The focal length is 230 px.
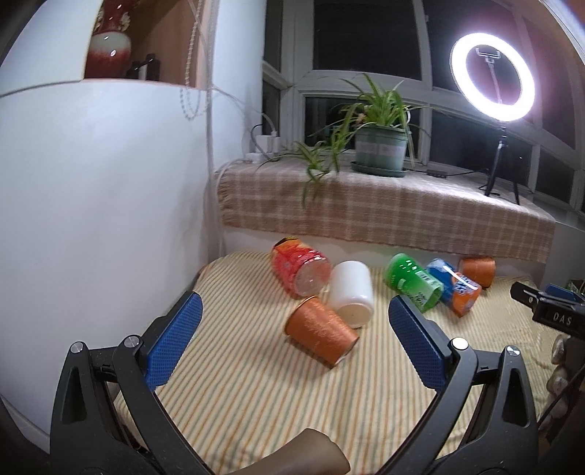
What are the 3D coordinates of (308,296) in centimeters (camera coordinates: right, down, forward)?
(2.8, 12.0, 40.3)

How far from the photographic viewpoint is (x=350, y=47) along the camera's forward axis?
0.882 metres

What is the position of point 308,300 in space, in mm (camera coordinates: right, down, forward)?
(20, 93, 291)

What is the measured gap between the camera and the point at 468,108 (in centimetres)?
82.0

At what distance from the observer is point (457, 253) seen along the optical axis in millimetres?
416

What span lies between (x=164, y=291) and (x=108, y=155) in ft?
0.916

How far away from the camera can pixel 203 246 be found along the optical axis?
51.4 cm

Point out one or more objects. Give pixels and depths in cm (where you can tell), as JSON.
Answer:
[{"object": "plaid-covered sill", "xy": [384, 216], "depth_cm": 43.6}, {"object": "white cabinet wall", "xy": [91, 201]}, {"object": "orange paper cup", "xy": [320, 331], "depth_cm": 26.0}, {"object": "green cup", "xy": [413, 281], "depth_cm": 35.7}, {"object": "red cup", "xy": [300, 269], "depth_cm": 36.7}, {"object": "blue-and-orange cup", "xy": [455, 289], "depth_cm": 32.3}]

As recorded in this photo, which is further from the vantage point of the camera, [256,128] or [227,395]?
[256,128]

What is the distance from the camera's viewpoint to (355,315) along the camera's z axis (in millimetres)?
311

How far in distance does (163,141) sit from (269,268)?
33.9 centimetres

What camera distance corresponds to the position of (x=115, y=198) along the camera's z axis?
255 mm

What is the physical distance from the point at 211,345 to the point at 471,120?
149.0 cm

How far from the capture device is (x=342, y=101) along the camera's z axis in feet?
3.446

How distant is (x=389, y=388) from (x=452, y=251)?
349mm

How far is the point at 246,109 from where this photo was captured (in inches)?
23.54

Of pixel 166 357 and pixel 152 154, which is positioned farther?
pixel 152 154

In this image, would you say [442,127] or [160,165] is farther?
[442,127]
